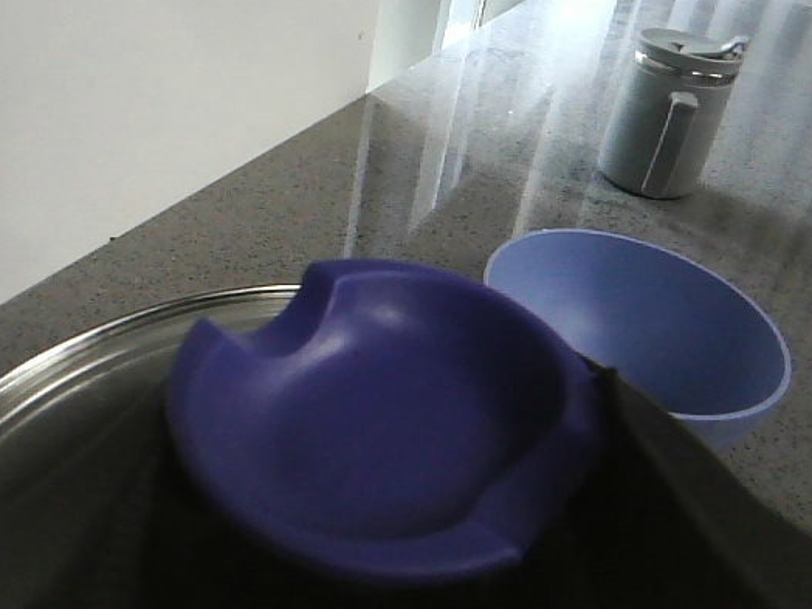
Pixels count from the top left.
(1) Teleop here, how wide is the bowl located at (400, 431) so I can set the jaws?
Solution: 0.054 m
